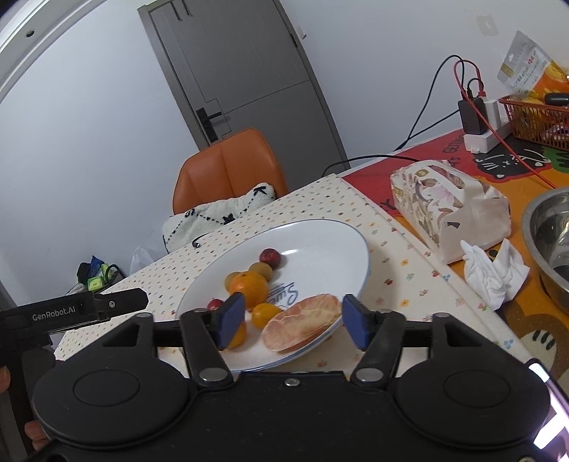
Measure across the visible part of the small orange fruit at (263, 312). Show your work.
Real size ≈ 2.6 cm
Opposite edges: (252, 323), (273, 304)
Apparent size = √((273 - 252)² + (323 - 304)²) = 28 px
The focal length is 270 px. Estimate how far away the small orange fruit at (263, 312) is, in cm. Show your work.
Depth = focal length × real size / apparent size = 270 × 2.6 / 28 = 25.1 cm
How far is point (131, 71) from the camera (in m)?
1.282
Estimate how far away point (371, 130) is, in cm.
128.0
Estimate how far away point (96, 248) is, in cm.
166.2
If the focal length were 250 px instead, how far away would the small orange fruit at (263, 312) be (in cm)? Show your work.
Depth = focal length × real size / apparent size = 250 × 2.6 / 28 = 23.2 cm
